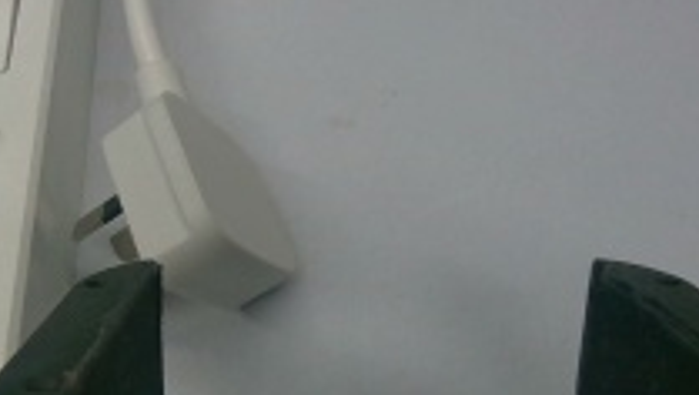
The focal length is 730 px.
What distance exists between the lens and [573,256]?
0.160 metres

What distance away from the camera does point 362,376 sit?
0.473 feet

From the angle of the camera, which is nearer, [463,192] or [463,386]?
[463,386]

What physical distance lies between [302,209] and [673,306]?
9.5cm

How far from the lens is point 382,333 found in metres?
0.150

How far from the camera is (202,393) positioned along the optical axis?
0.142m

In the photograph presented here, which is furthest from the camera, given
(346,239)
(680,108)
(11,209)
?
(680,108)

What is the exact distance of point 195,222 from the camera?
0.124 meters

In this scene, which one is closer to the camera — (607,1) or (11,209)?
(11,209)

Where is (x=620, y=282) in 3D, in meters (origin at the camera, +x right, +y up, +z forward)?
(0.033, -0.011, 0.090)

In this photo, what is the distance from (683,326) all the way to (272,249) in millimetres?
80

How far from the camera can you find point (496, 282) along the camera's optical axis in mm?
156

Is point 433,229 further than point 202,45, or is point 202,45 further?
point 202,45

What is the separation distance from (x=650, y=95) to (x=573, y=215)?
0.042 m

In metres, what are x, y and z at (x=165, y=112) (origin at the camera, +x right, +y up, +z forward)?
(-0.034, 0.016, 0.135)

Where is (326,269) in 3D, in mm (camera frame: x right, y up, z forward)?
(-5, -16, 157)

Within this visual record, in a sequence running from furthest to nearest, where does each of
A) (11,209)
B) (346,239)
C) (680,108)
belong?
(680,108) → (346,239) → (11,209)

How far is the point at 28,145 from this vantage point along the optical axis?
0.477 ft

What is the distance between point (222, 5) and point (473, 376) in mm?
119

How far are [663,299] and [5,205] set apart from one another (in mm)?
116

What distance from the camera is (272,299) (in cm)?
15.3

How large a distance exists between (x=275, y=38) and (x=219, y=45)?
1.5 centimetres

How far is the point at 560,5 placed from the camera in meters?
0.202
